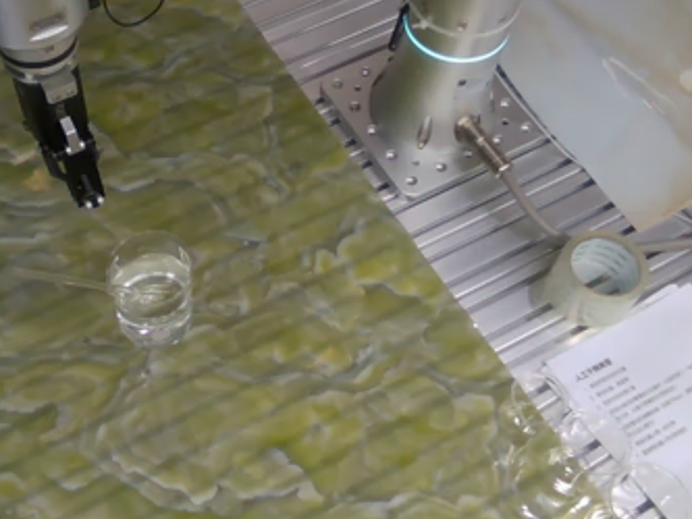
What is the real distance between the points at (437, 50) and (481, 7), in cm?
8.3
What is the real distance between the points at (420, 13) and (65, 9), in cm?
48.7
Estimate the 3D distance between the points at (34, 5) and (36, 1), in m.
0.004
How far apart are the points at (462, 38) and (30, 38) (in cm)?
53.4
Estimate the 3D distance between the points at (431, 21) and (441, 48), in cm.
3.7
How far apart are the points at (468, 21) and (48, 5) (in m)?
0.519
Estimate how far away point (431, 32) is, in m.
1.094
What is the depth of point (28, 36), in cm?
76.4
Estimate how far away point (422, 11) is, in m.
1.084
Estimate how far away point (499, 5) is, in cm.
104.5
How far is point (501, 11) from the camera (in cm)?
105.7
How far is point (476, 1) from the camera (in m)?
1.033
